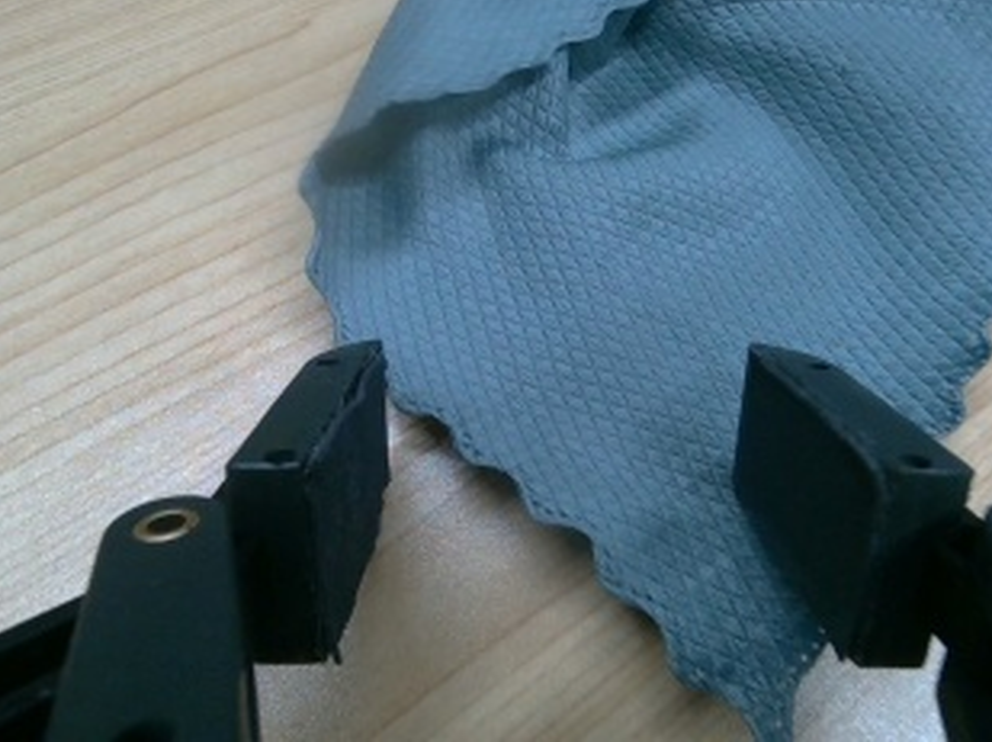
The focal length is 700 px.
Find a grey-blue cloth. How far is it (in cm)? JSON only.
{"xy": [656, 171], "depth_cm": 12.4}
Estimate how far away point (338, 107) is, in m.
0.152
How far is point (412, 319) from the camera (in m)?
0.104
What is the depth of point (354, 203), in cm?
12.0
